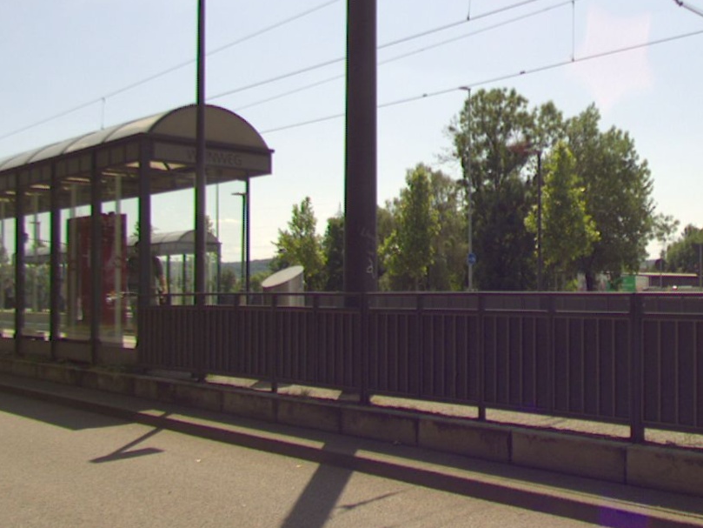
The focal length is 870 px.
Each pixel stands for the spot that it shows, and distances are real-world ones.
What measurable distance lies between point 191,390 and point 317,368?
2033 mm

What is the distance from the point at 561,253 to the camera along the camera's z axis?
4272 centimetres

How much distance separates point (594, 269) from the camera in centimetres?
7151

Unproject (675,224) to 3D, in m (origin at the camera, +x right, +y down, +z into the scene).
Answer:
(27.71, -3.30, 70.93)

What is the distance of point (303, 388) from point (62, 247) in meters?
5.83

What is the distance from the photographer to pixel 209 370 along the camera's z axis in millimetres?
9522

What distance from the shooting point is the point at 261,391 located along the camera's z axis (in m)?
8.68

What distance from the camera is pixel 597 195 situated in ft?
212

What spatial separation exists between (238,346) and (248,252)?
114 inches

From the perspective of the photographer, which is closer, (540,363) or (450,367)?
(540,363)

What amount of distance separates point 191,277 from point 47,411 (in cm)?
219

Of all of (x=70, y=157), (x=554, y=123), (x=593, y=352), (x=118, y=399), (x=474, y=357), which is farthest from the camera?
(x=554, y=123)

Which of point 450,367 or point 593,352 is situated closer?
point 593,352

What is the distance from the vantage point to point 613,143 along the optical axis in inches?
2588

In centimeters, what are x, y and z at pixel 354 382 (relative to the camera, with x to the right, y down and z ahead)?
(5, 101, 775)

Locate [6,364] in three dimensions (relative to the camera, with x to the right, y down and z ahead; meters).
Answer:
(-4.99, 1.44, 14.07)

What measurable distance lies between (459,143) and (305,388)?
2198 inches

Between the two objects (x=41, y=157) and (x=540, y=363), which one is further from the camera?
(x=41, y=157)

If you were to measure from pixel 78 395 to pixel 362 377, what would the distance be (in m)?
4.73

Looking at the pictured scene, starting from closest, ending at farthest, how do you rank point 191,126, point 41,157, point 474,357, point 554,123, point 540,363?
point 540,363 < point 474,357 < point 191,126 < point 41,157 < point 554,123

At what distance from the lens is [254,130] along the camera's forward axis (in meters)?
12.2

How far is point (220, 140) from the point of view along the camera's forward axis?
38.8 ft

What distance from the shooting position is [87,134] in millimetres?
13629
